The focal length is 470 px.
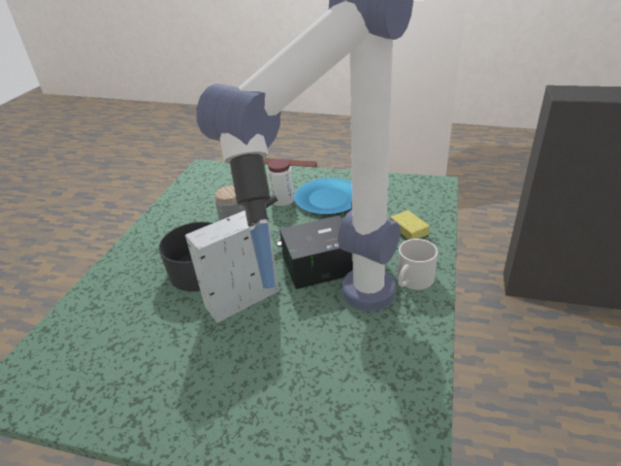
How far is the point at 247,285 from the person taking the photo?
1.078 m

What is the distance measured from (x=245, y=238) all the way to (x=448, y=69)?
1941 mm

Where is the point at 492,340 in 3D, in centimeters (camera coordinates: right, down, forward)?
(83.2, 49.0, 216.1)

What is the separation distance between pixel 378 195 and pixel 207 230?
368 millimetres

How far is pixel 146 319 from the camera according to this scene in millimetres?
1099

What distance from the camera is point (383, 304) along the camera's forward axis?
3.496ft

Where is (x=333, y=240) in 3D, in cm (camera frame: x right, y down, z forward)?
(5.5, 1.8, 114.1)

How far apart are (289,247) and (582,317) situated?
1771 millimetres

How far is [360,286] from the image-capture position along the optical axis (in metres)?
1.069

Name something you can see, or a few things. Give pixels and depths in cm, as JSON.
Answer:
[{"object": "jar", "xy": [280, 182], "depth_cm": 139.9}, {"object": "sponge", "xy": [411, 225], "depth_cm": 127.1}, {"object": "mug", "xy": [416, 270], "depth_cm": 108.8}, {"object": "box", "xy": [314, 252], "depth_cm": 110.6}]

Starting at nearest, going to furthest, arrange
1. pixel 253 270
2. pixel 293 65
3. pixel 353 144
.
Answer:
pixel 293 65 → pixel 353 144 → pixel 253 270

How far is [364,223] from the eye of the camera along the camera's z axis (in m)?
0.962

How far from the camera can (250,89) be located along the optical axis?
29.16 inches

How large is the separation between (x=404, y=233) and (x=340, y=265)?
238 mm

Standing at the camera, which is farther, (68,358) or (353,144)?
(68,358)

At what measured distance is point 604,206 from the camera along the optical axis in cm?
197.9

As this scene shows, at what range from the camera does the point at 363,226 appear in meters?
0.967
